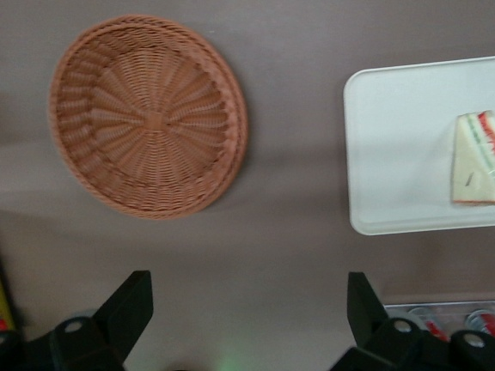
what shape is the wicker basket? the wicker basket is round.
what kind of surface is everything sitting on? a plain, smooth greyish surface
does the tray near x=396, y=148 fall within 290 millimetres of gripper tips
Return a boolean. False
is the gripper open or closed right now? it's open
